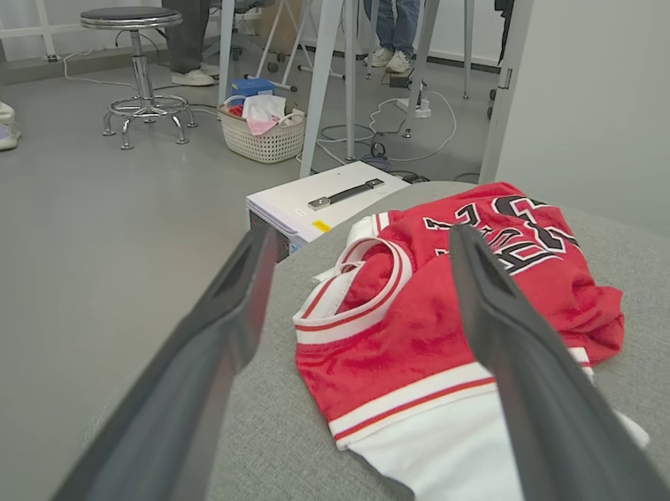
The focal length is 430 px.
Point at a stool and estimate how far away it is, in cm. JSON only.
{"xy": [150, 106], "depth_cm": 163.1}
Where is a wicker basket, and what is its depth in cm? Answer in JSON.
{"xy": [271, 148], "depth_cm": 142.3}
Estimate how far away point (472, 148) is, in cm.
171.0
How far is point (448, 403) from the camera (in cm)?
25.2
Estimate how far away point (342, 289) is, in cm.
28.9
